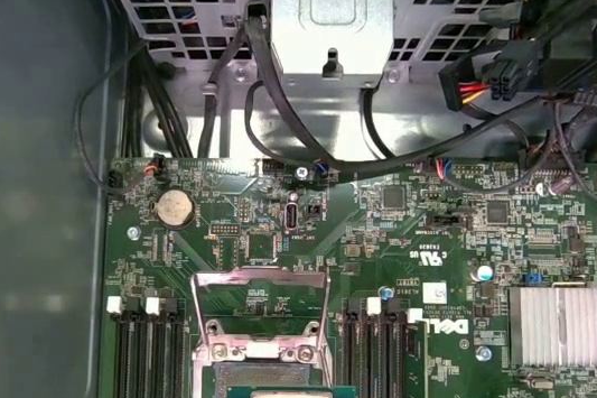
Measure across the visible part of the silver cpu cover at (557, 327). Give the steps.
True size ≈ 4.1 cm
Edges: (557, 288), (557, 366)
Size in pixels = 366 - 288 = 78 px
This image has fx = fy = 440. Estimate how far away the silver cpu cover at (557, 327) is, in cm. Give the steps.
Depth = focal length * true size / size in pixels = 440 * 4.1 / 78 = 23.1 cm
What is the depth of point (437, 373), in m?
0.24
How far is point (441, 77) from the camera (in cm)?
21.6
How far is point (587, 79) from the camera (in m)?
0.19
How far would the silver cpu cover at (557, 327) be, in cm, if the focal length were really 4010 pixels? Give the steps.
Depth = focal length * true size / size in pixels = 4010 * 4.1 / 78 = 210.8 cm
